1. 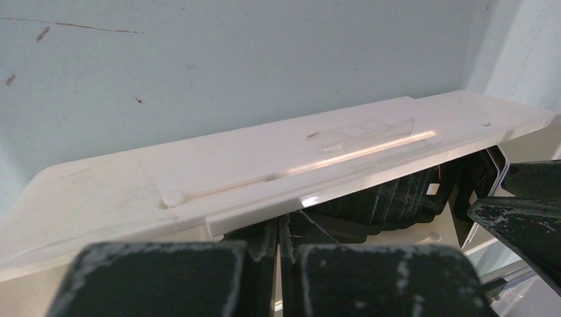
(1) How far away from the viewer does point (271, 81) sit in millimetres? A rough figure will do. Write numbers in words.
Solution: one hundred thirty-five millimetres
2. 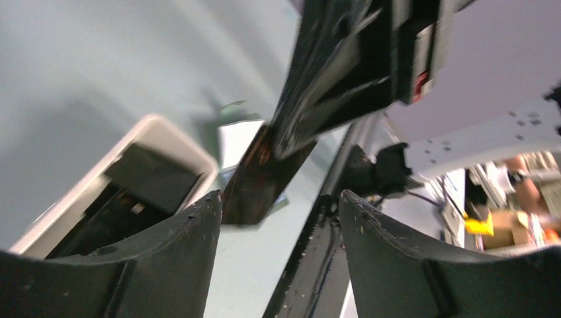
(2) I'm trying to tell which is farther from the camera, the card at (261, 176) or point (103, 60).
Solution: point (103, 60)
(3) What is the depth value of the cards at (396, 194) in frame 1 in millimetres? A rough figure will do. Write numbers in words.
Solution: one hundred sixty-three millimetres
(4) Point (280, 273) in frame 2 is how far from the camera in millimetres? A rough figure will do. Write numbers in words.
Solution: four hundred twenty-three millimetres
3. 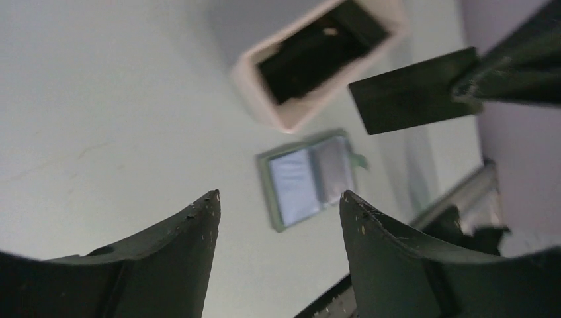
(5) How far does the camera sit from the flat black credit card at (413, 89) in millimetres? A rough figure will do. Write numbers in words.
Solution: two hundred five millimetres
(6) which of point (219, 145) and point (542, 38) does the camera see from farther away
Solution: point (219, 145)
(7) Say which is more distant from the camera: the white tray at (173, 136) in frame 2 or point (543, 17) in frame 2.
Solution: point (543, 17) in frame 2
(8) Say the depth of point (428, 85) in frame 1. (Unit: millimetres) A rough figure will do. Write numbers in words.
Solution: one hundred eighty-one millimetres
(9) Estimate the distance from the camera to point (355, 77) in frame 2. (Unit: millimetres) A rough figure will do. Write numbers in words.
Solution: one hundred sixty-one millimetres
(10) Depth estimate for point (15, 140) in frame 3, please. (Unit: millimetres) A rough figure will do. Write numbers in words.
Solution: two hundred forty-two millimetres
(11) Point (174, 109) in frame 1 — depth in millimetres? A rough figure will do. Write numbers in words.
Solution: one hundred twenty-two millimetres
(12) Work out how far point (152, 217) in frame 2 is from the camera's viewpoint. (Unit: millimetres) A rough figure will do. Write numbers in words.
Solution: two hundred ninety-five millimetres
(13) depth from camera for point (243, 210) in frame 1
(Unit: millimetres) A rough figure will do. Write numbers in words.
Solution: eighty-six millimetres
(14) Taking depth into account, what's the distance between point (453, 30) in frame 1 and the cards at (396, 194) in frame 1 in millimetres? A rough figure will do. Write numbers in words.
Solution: one hundred three millimetres
